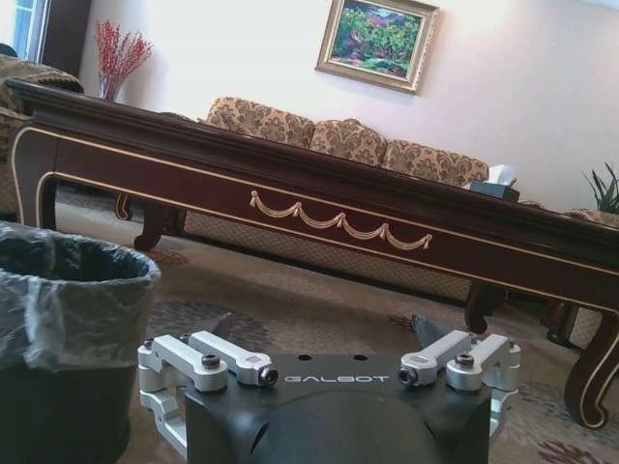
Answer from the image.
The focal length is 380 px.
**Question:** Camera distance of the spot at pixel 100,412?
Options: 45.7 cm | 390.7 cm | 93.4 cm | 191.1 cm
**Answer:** 45.7 cm

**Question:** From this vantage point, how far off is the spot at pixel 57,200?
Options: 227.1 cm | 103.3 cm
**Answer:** 227.1 cm

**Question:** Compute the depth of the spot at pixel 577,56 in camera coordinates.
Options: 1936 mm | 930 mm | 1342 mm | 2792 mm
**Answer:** 2792 mm

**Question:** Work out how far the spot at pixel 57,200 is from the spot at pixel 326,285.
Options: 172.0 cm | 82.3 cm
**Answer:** 172.0 cm

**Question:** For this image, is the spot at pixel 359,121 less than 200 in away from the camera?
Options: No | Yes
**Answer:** Yes

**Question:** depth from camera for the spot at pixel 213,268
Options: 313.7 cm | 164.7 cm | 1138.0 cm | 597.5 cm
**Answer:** 164.7 cm

